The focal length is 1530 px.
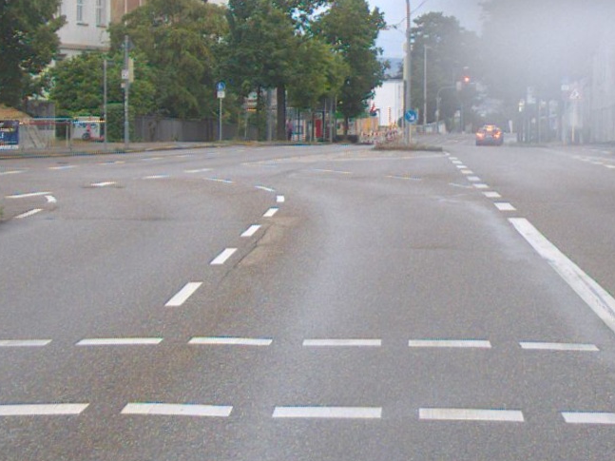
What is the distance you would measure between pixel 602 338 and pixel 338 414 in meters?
3.09

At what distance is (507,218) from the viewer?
2038 centimetres

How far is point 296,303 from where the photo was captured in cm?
1164

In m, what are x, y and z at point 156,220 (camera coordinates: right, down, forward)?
(-1.94, -0.14, 20.25)

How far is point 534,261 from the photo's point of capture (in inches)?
577

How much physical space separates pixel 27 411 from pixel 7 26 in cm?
5584

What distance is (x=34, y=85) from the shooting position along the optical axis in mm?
65044

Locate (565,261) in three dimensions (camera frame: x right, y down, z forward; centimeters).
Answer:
(246, 29, 1462)

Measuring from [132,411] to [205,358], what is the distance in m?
1.56

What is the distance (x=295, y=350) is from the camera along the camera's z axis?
9.55 m

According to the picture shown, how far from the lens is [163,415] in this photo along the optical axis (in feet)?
24.6

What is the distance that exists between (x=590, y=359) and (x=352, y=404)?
2.00 metres

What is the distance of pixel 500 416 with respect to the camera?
747 cm

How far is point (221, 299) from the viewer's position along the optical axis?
39.2ft

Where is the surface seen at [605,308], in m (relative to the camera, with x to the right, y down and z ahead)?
(2.23, 0.56, 11.47)

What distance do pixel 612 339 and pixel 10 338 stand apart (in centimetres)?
391

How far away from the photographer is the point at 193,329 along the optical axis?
10451mm
